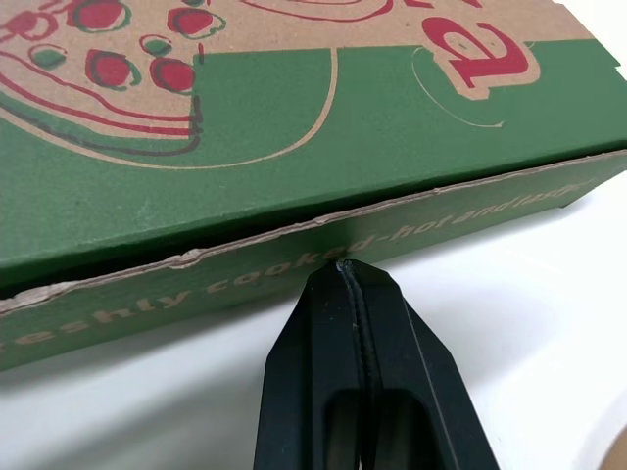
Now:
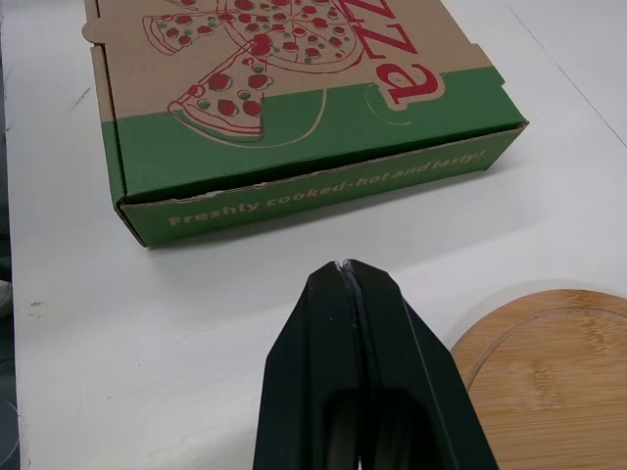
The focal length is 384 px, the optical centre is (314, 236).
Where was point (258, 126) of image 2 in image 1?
[186, 117]
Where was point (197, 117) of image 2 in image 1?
[24, 86]
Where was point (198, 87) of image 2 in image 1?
[39, 18]
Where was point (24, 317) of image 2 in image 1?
out of view
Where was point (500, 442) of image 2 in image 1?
out of view
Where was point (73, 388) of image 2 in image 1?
out of view
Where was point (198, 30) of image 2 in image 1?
out of view
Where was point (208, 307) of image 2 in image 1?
out of view
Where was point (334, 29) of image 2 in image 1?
out of view
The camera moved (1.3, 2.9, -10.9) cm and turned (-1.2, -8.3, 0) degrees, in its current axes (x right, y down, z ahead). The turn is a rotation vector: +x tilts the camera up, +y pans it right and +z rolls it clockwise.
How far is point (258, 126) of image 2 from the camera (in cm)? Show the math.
Match in image 1: (186, 117)
Lens distortion: small
With the camera's turn undone = (186, 117) rotated by (1.2, 8.3, 0) degrees = (245, 113)
Shift in x = 245 - 258 = -13 px
Pixels from centre = 245 - 314 = -69 px
Depth = (focal length * move right - pixels from centre * move ahead) / shift = (384 * 1.3 - (-69) * (-10.9)) / (-13) = (499.2 - 752.1) / (-13) = -252.9 / (-13) = 19.5 cm
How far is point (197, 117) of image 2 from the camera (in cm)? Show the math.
Match in image 1: (24, 86)
Lens distortion: small
With the camera's turn undone = (24, 86) rotated by (1.2, 8.3, 0) degrees = (101, 91)
Shift in x = 101 - 197 = -96 px
Pixels from centre = 101 - 314 = -213 px
Depth = (focal length * move right - pixels from centre * move ahead) / shift = (384 * 1.3 - (-213) * (-10.9)) / (-96) = (499.2 - 2321.7) / (-96) = -1822.5 / (-96) = 19.0 cm
